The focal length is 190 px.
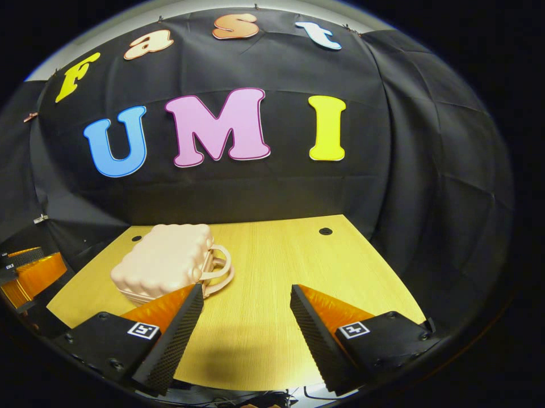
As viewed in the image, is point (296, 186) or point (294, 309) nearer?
point (294, 309)

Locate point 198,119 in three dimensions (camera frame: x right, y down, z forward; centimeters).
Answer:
(-24.4, -34.1, 53.7)

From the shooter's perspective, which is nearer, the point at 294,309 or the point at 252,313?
the point at 294,309

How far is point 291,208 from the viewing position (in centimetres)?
80.1

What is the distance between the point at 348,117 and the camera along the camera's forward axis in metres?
0.630

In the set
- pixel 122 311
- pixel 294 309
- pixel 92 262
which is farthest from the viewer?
pixel 92 262

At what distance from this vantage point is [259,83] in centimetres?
51.5

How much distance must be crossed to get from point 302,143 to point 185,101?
46.5cm

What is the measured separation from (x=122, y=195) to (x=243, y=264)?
2.088 feet

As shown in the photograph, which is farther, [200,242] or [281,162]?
[281,162]

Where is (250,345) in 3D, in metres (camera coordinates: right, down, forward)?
(-0.027, 0.331, 0.265)

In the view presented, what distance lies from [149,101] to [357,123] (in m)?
0.829

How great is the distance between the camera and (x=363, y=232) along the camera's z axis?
3.064 ft

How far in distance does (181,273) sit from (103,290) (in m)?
0.368

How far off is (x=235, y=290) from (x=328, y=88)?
0.865 m

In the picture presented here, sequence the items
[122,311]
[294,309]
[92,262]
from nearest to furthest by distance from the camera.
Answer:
[294,309] < [122,311] < [92,262]

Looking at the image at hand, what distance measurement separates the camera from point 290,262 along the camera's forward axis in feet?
1.813

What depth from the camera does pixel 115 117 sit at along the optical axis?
16.50 inches

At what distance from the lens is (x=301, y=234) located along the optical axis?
71.0cm

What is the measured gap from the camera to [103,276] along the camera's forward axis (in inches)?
14.59

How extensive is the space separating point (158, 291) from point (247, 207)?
53.6cm

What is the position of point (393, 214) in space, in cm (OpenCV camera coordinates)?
(64.0, 5.4, 79.5)

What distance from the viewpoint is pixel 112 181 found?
1.814ft
